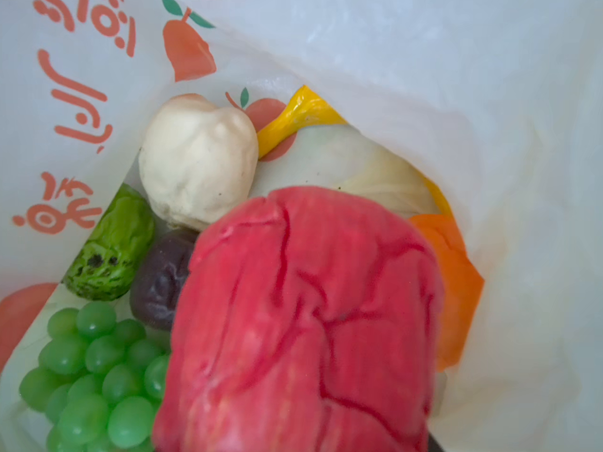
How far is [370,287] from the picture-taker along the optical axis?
6.8 centimetres

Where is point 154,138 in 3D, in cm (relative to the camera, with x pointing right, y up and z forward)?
(-7.5, 4.2, 16.3)

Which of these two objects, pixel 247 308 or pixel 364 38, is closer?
pixel 247 308

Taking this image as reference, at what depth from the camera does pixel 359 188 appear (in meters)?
0.212

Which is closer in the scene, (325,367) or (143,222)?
(325,367)

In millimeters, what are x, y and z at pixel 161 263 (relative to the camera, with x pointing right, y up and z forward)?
(-70, -18, 159)

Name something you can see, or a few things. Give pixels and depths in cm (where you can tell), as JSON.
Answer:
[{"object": "thin cream-yellow plastic bag", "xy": [565, 154]}, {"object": "pale lumpy toy fruit", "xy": [198, 159], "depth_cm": 16.4}, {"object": "red wrinkled toy fruit", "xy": [294, 342], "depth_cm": 6.1}]

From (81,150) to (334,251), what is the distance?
118mm

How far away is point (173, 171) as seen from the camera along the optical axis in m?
0.165

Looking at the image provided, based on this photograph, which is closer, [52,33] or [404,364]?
[404,364]

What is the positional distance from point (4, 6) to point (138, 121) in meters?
0.058

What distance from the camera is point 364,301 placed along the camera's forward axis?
0.066m

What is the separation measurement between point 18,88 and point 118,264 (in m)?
0.094

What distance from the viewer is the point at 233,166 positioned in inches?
6.78

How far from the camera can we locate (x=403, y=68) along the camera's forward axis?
96mm

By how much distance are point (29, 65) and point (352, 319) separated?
0.432 feet

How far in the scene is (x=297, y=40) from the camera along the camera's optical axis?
10.3 cm

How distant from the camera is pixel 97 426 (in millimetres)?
136
